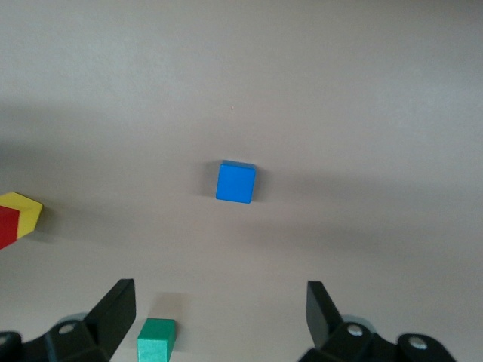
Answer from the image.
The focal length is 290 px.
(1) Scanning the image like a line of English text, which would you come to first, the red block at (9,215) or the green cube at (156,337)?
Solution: The red block
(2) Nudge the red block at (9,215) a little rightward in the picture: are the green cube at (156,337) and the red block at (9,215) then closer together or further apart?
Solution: Closer together
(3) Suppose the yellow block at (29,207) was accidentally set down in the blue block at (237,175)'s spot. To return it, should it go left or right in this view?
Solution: Left
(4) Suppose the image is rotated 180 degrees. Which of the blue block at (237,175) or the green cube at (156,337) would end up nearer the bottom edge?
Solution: The blue block
